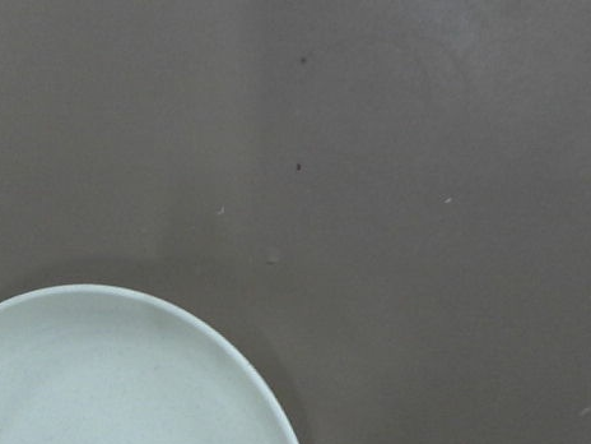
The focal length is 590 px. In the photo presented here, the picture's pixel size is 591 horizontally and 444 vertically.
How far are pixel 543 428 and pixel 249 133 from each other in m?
0.17

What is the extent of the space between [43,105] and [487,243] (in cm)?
21.7

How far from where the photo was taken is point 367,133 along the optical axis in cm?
25.5

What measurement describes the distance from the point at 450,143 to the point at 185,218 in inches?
4.76

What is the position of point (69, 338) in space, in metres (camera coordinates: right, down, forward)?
(-0.099, 0.051, 0.259)

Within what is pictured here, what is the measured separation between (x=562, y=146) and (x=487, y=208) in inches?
1.55

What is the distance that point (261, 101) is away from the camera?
10.47 inches

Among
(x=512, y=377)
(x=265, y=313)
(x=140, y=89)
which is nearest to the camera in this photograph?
(x=512, y=377)

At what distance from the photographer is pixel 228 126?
0.878 ft

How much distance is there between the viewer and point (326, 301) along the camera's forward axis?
0.25m

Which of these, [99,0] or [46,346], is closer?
[46,346]

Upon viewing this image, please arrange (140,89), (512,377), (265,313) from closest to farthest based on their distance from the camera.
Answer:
(512,377) → (265,313) → (140,89)

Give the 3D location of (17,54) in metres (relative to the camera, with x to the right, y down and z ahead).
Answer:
(-0.139, -0.084, 0.294)

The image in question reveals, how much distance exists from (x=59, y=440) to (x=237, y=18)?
0.21m

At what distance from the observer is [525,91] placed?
0.24 metres

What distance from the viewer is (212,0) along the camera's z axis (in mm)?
277

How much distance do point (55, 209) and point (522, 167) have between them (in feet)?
0.69

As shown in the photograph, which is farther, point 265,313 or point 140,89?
point 140,89

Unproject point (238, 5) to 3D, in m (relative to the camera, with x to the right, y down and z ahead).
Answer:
(-0.026, -0.101, 0.274)

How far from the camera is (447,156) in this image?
0.812ft

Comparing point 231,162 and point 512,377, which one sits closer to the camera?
point 512,377

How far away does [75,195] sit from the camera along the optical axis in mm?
279

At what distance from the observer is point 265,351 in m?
0.25
